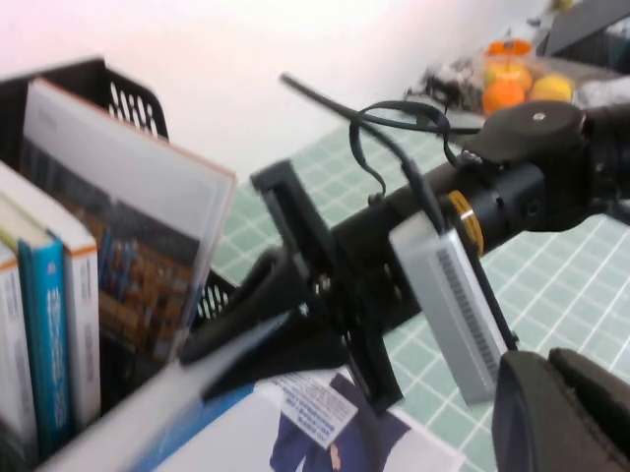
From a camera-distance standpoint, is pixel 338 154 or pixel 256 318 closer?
pixel 256 318

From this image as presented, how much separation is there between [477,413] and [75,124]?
0.47m

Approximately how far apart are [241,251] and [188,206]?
333mm

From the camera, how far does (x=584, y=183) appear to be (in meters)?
0.34

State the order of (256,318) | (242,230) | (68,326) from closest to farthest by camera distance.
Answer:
(256,318)
(68,326)
(242,230)

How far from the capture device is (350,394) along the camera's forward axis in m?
0.53

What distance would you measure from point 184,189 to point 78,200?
10.9 centimetres

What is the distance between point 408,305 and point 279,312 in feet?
0.23

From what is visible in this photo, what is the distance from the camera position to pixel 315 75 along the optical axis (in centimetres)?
88.1

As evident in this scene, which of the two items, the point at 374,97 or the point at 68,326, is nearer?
the point at 68,326

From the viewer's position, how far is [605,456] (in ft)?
0.25

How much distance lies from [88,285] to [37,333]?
4.6cm

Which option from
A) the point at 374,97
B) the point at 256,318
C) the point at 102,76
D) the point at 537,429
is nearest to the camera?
the point at 537,429

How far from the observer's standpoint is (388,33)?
976 millimetres

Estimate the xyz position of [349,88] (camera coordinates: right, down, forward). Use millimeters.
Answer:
(54, -249, 974)

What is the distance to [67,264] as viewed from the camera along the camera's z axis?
1.228 ft

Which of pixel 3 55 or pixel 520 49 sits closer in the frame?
pixel 3 55

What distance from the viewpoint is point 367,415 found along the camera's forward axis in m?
0.51

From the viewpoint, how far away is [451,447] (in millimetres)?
508

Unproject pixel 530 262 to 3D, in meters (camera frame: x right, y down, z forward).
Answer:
(0.293, 0.027, 0.828)

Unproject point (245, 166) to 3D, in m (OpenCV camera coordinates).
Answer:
(-0.103, -0.109, 0.864)

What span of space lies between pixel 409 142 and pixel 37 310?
75.2cm

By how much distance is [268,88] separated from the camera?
0.81 meters
